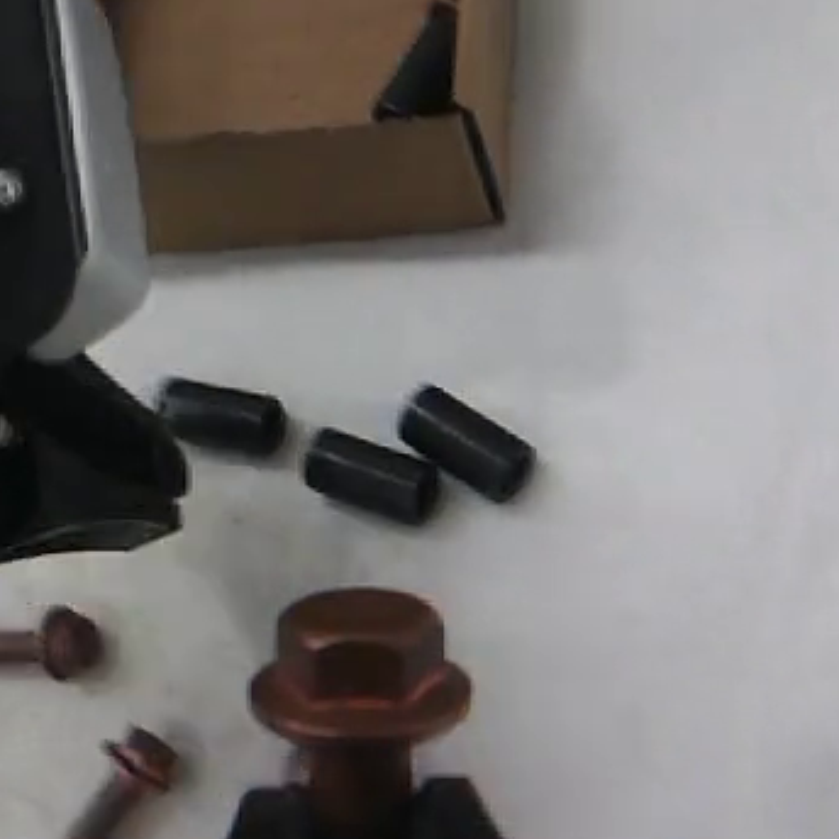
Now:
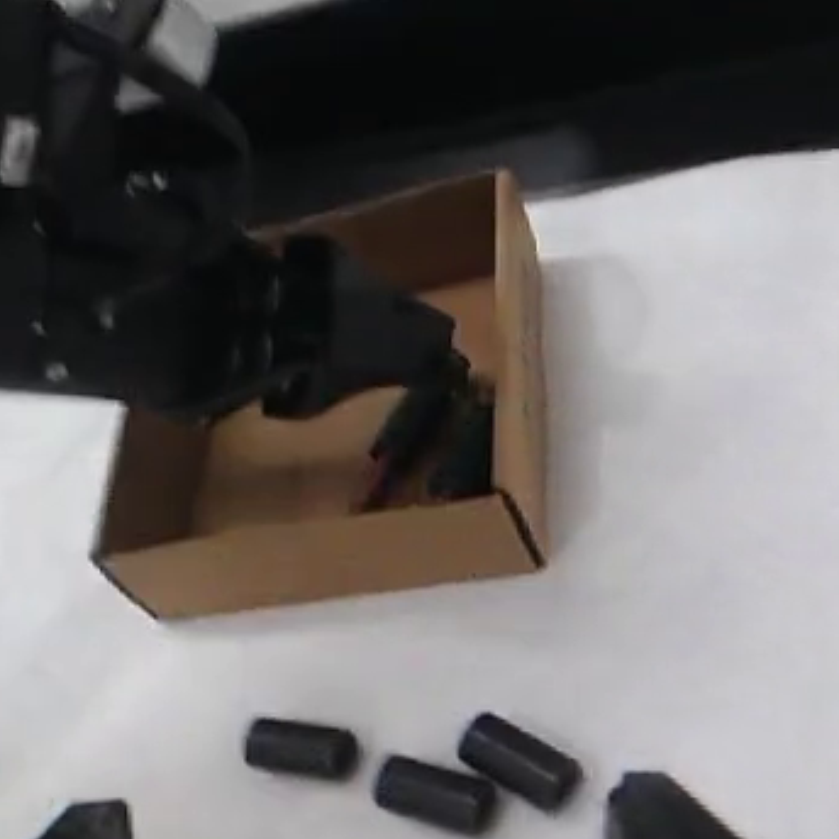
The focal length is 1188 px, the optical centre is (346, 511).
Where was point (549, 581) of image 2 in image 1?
[507, 238]
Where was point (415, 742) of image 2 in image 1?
[352, 420]
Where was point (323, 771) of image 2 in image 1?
[246, 445]
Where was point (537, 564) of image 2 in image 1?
[495, 215]
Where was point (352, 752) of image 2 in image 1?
[279, 424]
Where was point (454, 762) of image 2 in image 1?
[394, 441]
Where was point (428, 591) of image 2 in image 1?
[369, 247]
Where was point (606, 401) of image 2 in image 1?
[588, 16]
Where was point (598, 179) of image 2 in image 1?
out of view
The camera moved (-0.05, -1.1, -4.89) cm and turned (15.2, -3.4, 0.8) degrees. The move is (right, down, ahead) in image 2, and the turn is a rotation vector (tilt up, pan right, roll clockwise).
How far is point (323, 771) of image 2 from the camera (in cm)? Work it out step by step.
Match in image 1: (246, 445)
Lens distortion: small
Corrected for the turn = (246, 445) rotated by (-15.2, 3.4, -0.8) degrees = (317, 765)
Disparity in x = 317 - 323 = -6 px, too small to triangulate
Depth by eye ≈ 37.3 cm
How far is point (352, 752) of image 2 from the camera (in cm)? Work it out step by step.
Match in image 1: (279, 424)
Lens distortion: small
Corrected for the turn = (279, 424) rotated by (-15.2, 3.4, -0.8) degrees = (350, 743)
Disparity in y = 743 - 752 = -9 px, too small to triangulate
Depth by eye ≈ 37.5 cm
